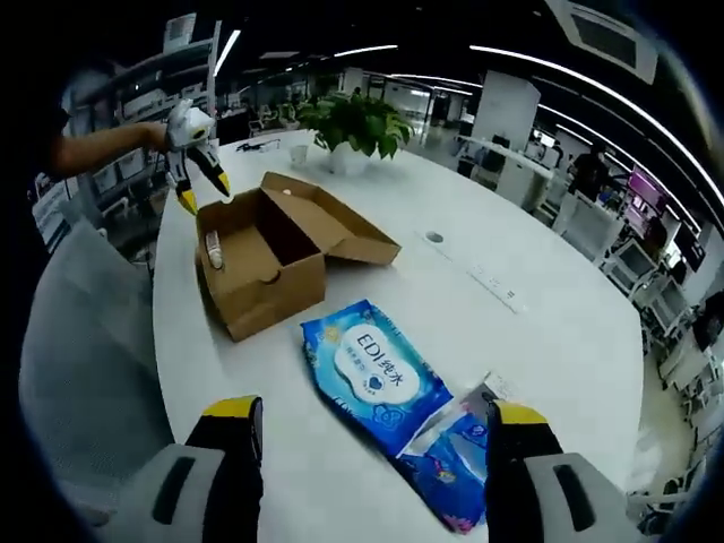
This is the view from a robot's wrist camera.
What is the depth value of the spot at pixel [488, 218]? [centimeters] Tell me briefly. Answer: Estimated at 66.5 cm.
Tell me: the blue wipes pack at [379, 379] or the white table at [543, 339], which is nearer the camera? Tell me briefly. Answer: The blue wipes pack is the nearer one.
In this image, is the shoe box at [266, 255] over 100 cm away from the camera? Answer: no
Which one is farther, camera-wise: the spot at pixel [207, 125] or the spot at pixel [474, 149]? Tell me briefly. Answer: The spot at pixel [474, 149], it's more distant.
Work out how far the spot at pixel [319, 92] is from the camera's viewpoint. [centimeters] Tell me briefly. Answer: Approximately 438.6 cm.
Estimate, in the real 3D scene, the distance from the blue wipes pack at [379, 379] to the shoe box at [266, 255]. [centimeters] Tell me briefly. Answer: Approximately 31.3 cm.
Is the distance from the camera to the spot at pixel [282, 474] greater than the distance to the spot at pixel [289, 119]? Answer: no
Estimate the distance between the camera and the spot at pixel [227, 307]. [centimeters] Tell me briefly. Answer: 24.5 cm or so.
